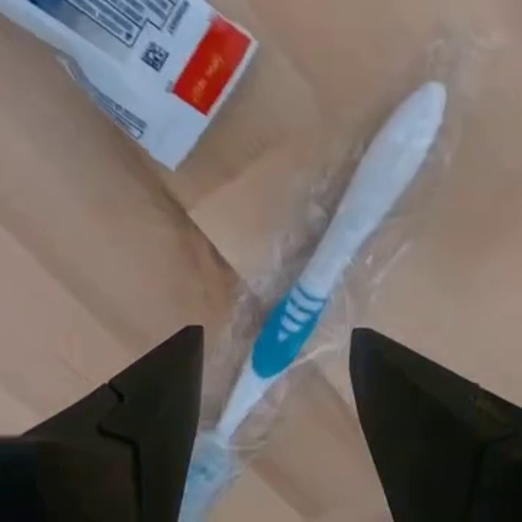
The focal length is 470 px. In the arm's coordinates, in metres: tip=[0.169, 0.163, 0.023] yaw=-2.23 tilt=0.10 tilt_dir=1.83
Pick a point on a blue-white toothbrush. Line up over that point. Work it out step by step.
Blue-white toothbrush: at (338, 248)
Going straight down, the gripper lands at: (283, 273)
Error right in the image ≈ 0.015 m
Error up in the image ≈ 0.009 m
Image right, in the arm's axes = (cos(yaw), sin(yaw)) = (cos(-2.23), sin(-2.23)) = (-0.612, -0.790)
Image up, in the arm's axes = (-sin(yaw), cos(yaw)) = (0.790, -0.612)
Move = error right × image right + error up × image up = 0.015 × (-0.612, -0.790) + 0.009 × (0.790, -0.612) = (-0.002, -0.017) m
New position = tip + move = (0.169, 0.163) + (-0.002, -0.017) = (0.167, 0.146) m
Length of the move = √((-0.002)² + (-0.017)²) = 0.017 m
Lined up before the move (within 0.02 m)? 0.017 < 0.02, so yes
